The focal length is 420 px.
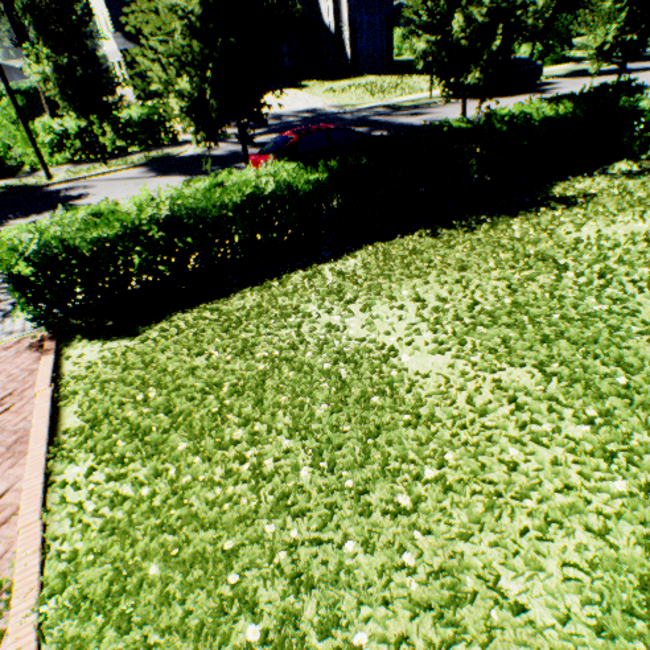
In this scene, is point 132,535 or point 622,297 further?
point 622,297

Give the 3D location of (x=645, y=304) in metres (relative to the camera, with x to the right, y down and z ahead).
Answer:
(3.87, -0.25, 5.07)

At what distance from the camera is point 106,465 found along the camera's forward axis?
4226mm

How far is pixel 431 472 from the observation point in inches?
137

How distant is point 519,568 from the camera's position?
2.64m

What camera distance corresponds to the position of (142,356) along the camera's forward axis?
623 cm

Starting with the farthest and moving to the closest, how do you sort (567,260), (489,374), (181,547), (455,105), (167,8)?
(455,105), (167,8), (567,260), (489,374), (181,547)

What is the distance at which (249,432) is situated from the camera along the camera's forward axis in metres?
4.27

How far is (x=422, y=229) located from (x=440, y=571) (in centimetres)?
733

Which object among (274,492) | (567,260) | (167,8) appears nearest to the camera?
(274,492)

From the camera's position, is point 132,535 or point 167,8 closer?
point 132,535

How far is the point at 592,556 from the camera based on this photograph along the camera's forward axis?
262 cm

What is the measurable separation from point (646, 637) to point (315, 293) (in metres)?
5.53

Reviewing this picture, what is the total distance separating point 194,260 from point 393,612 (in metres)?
6.73

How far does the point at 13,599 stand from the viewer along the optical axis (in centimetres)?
313

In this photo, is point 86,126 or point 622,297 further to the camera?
point 86,126

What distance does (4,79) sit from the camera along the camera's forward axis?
1533 centimetres

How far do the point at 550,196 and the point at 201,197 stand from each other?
25.0 feet

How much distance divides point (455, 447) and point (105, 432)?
367 cm

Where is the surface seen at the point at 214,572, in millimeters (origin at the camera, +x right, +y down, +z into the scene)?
(-789, 1775, 3040)

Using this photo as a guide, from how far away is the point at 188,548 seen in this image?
3192 millimetres

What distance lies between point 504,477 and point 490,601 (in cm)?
95

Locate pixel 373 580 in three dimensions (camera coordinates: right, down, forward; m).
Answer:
(0.32, 1.69, 2.79)
